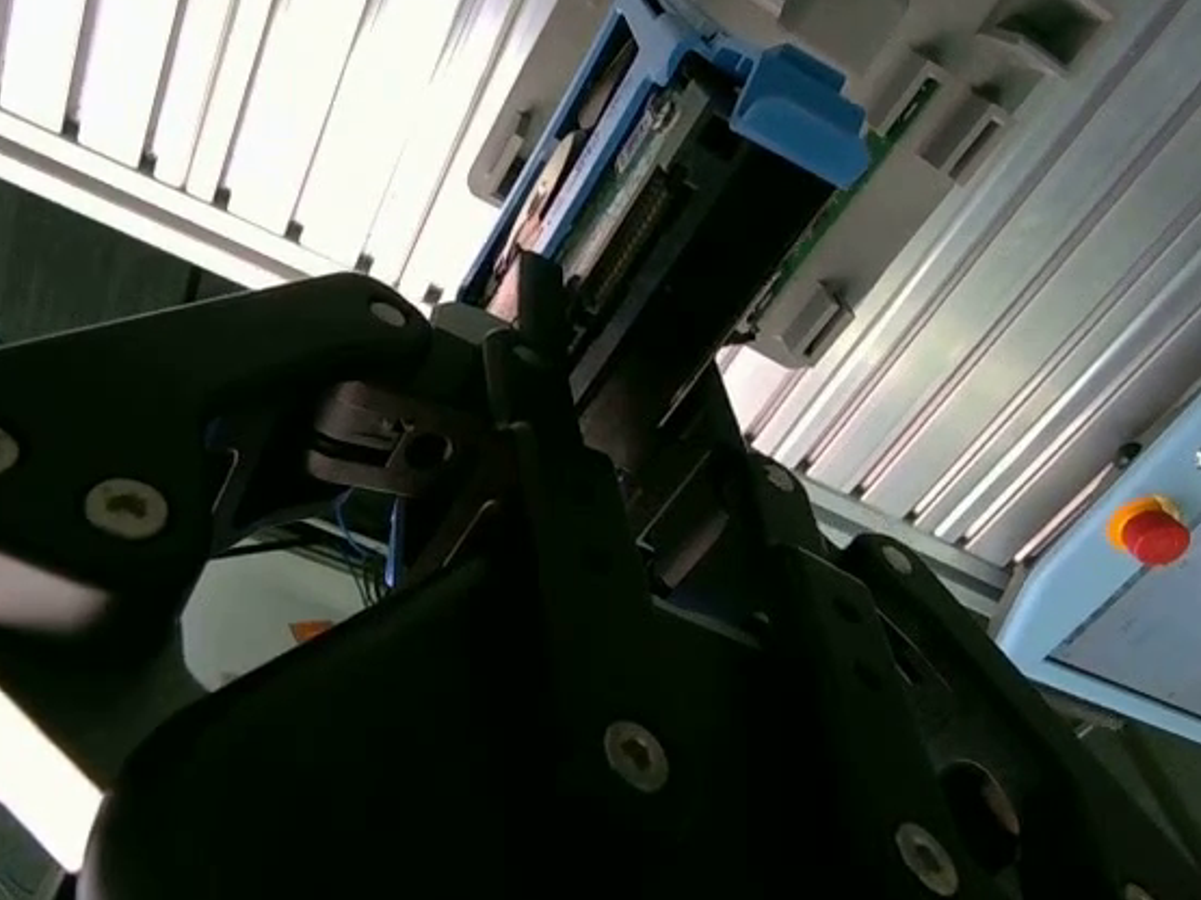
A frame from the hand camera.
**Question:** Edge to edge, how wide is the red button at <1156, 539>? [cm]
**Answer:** Probably around 3 cm.

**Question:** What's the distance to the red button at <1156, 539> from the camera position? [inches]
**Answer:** Estimated at 18 in.

